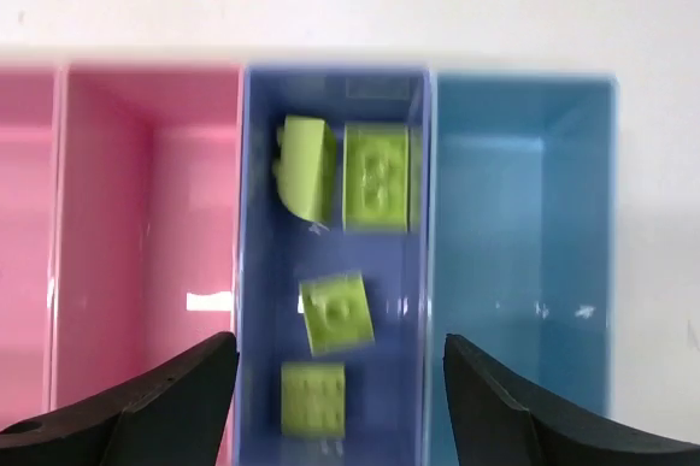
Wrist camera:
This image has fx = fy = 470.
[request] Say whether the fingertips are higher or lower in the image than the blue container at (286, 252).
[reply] Lower
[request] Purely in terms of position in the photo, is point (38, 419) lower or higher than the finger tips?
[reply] Lower
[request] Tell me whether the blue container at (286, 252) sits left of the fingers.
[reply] Yes
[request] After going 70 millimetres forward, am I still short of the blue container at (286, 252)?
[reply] Yes
